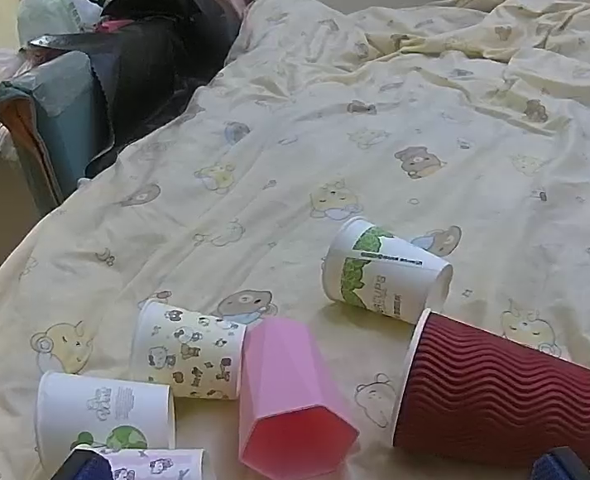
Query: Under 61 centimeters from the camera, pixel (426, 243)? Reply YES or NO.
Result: YES
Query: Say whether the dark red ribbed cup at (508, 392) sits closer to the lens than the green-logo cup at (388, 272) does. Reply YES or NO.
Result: YES
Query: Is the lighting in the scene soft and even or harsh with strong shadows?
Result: Soft and fairly even
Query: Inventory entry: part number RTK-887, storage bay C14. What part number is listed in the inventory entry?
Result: The part number listed is RTK-887.
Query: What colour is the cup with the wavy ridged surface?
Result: Dark red
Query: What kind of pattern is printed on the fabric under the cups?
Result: The fabric is printed with scattered cartoon animal faces, including bears.
